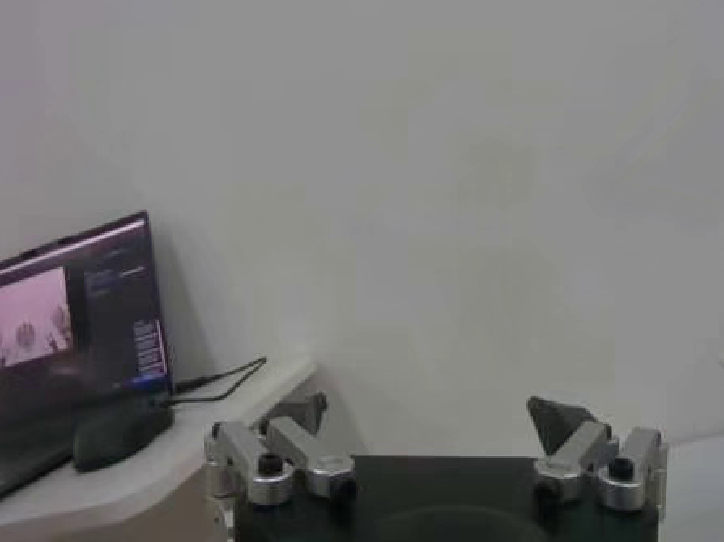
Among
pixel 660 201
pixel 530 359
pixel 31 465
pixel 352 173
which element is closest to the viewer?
pixel 31 465

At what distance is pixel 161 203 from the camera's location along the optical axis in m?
0.752

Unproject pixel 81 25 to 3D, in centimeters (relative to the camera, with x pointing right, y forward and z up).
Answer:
(-38.5, 77.8, 34.0)

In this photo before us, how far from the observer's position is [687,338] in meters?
0.552

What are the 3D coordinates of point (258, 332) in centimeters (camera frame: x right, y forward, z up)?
(-13.4, 71.7, -8.1)

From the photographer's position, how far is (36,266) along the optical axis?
0.801 m

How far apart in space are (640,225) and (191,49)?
60.0 cm

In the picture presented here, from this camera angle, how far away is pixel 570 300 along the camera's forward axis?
23.14 inches

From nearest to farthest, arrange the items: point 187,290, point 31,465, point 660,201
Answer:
1. point 31,465
2. point 660,201
3. point 187,290

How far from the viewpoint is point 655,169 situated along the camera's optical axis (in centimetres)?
55.2

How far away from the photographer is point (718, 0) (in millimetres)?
523

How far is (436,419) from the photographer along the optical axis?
647 mm

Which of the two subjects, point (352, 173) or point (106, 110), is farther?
point (106, 110)

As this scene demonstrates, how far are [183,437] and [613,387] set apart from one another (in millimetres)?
453

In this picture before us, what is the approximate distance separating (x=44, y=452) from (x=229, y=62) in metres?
0.494

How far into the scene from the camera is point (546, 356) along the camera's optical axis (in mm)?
600

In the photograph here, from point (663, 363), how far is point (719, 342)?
0.062 metres

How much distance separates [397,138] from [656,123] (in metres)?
0.287

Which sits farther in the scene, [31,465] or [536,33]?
[536,33]

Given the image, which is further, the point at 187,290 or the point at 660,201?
the point at 187,290

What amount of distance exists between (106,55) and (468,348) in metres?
0.629

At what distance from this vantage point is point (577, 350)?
589 mm

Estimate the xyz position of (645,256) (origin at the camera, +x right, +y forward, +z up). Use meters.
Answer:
(0.312, 0.561, 0.016)
